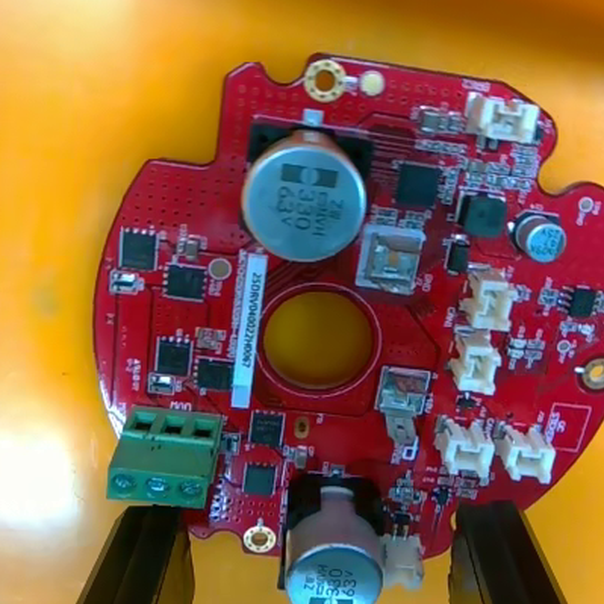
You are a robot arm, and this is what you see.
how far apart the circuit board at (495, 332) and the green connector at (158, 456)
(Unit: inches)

2.3 inches.

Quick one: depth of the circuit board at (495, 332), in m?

0.100 metres.

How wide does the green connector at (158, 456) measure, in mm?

16 millimetres.

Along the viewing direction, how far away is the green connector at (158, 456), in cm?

9.3 centimetres.

